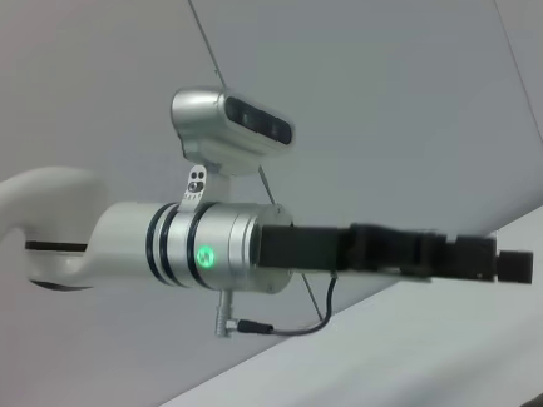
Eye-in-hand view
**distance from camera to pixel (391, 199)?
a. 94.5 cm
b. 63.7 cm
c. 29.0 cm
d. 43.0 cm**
a.

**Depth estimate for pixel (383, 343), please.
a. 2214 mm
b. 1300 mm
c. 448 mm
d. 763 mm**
d.

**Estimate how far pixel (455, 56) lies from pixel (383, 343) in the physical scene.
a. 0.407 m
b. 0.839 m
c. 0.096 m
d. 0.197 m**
a.

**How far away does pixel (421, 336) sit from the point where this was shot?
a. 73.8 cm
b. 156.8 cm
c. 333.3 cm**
a.

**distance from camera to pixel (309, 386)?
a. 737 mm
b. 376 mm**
a.

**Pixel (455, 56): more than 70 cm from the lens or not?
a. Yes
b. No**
a.

